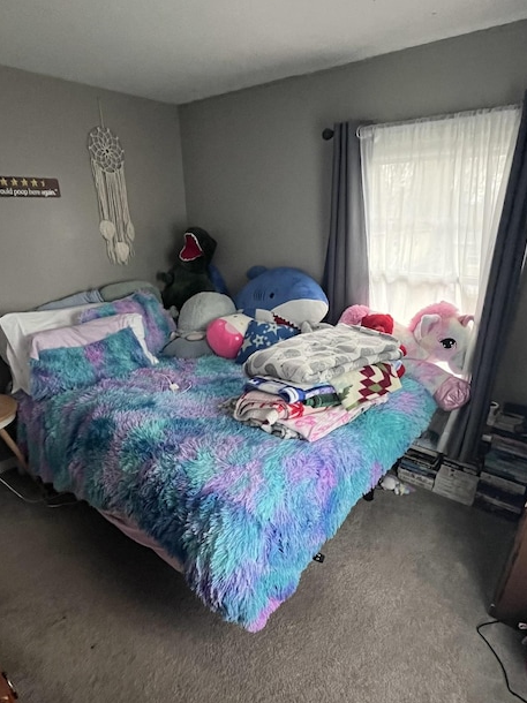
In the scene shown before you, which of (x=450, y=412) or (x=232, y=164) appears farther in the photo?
(x=232, y=164)

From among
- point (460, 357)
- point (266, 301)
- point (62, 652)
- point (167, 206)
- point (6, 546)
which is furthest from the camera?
point (167, 206)

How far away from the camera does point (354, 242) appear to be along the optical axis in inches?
98.6

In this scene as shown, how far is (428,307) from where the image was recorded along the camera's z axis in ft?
7.58

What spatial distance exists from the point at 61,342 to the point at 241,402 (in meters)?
1.20

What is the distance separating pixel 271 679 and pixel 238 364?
1.56 m

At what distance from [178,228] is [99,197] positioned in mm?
683

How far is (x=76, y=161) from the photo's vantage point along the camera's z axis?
267 centimetres

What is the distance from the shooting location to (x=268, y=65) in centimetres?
246

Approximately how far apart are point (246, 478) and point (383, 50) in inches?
88.7

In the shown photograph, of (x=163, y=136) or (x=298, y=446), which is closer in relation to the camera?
(x=298, y=446)

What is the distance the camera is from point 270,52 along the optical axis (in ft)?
7.48

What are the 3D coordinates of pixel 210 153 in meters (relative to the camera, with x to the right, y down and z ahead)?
(-0.38, -1.37, 3.13)

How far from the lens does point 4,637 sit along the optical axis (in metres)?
1.38

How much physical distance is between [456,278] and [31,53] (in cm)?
238

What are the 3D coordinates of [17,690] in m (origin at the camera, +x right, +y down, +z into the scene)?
(-0.82, 1.14, 1.20)

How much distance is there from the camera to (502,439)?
2005 mm

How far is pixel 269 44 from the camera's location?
2.18 meters

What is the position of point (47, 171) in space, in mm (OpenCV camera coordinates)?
(-1272, -1031, 2549)

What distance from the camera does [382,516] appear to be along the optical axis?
6.63 feet

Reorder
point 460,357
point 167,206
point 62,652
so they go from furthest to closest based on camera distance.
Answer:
point 167,206, point 460,357, point 62,652

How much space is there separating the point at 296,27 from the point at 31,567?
2.67 meters

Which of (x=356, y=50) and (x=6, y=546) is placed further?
(x=356, y=50)
